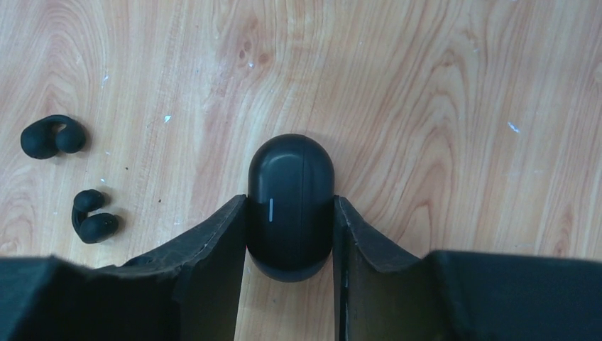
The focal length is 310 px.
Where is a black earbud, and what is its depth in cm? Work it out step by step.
Location: (42, 142)
Edge pixels: (48, 117), (56, 153)
Size in the image = sqrt((56 - 48)**2 + (153 - 117)**2) = 37 px
Actual size ~ 1.9 cm
Distance = focal length * actual size / size in the image = 310 * 1.9 / 37 = 15.9 cm
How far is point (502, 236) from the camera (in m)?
0.149
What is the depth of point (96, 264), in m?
0.159
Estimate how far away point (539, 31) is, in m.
0.149
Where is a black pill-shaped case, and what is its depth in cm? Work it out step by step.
Location: (291, 170)
Edge pixels: (287, 281), (292, 134)
Size in the image = sqrt((292 - 287)**2 + (281 - 134)**2) = 147 px
Actual size ~ 6.5 cm
Distance = focal length * actual size / size in the image = 310 * 6.5 / 147 = 13.7 cm
